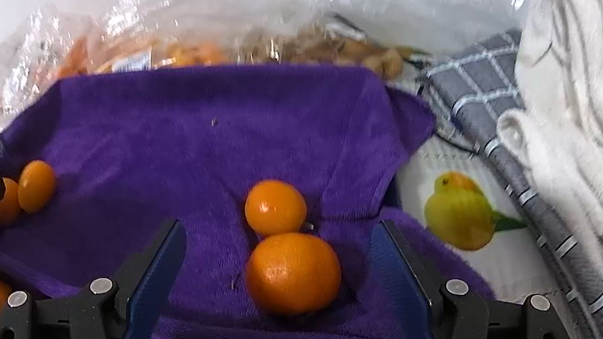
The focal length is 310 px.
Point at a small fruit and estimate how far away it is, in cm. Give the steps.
Position in the image: (275, 206)
Endpoints: (244, 213), (305, 202)
Apparent size = √((305 − 244)² + (213 − 202)²) = 62 px
True size ≈ 3.2 cm
Depth = focal length × true size ÷ apparent size = 310 × 3.2 ÷ 62 = 16.0 cm
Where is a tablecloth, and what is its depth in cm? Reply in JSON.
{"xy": [465, 183], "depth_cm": 19.0}
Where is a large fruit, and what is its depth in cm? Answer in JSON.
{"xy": [293, 272], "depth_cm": 11.8}
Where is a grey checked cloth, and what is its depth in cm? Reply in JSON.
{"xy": [503, 159], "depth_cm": 16.4}
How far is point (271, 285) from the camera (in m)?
0.118
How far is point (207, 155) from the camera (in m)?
0.221
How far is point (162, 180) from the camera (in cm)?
20.6
